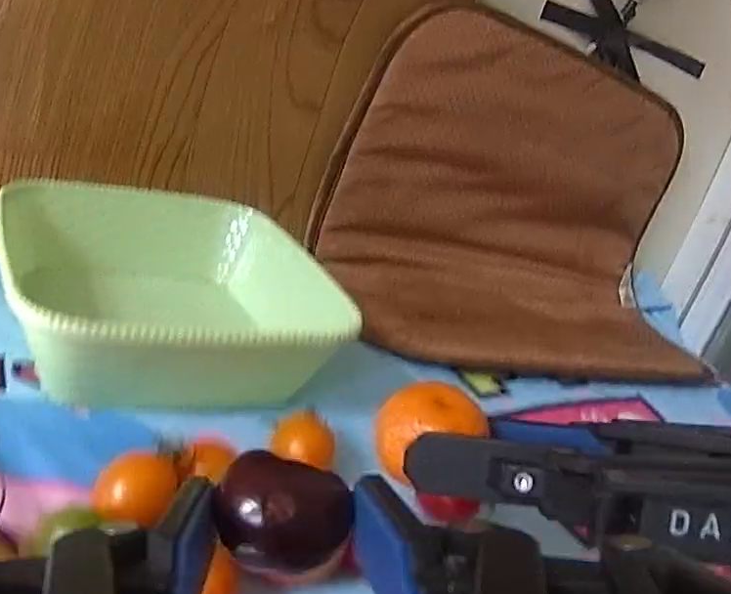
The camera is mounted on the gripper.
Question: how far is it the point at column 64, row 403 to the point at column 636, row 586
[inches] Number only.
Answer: 11.0

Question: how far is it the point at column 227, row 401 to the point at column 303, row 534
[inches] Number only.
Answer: 8.3

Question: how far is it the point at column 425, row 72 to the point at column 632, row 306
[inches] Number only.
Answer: 14.0

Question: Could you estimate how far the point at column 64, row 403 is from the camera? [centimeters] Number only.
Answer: 30.6

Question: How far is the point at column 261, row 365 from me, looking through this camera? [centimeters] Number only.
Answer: 33.4

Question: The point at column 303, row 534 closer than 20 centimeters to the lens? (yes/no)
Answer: yes

